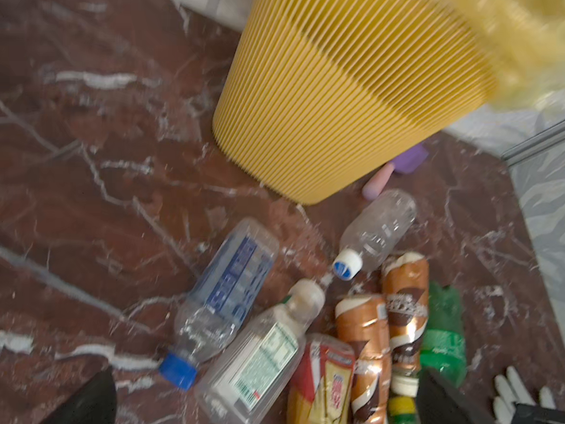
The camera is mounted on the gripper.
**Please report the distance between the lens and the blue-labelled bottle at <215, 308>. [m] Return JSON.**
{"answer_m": 0.297}

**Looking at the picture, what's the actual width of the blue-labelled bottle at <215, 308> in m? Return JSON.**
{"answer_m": 0.055}

